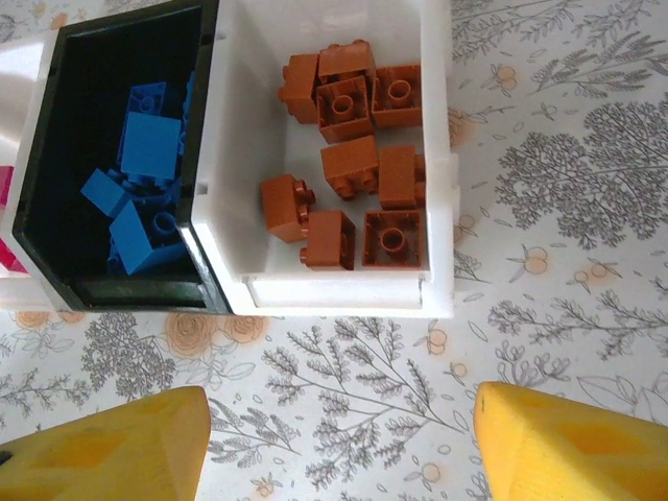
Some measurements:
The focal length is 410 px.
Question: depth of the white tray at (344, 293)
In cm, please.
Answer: 20.5 centimetres

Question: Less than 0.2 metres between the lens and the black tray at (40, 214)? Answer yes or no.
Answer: no

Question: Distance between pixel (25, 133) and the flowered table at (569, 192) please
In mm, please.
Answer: 324 millimetres

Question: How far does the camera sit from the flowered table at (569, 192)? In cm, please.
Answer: 22.4 centimetres

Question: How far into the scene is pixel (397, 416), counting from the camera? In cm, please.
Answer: 22.3 centimetres

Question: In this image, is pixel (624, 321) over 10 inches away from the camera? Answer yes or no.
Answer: no

